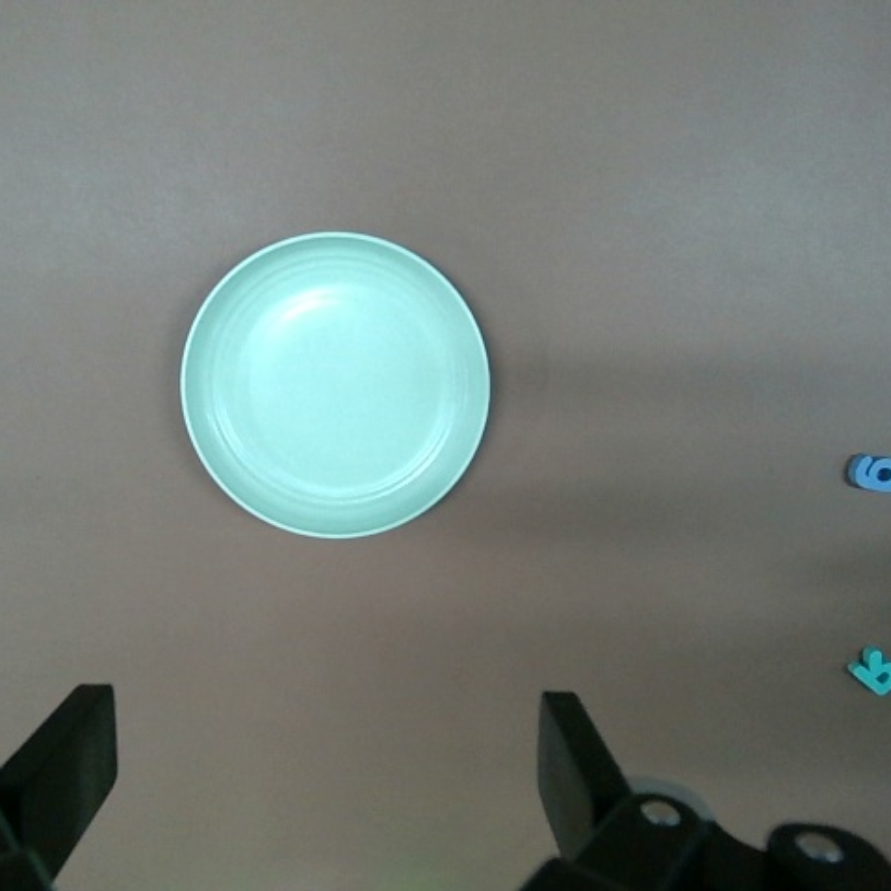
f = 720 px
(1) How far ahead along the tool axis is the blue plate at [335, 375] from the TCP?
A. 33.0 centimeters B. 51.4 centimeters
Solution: A
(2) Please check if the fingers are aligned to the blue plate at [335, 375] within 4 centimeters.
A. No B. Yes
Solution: A
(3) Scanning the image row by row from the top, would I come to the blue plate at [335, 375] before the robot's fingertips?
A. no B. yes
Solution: B
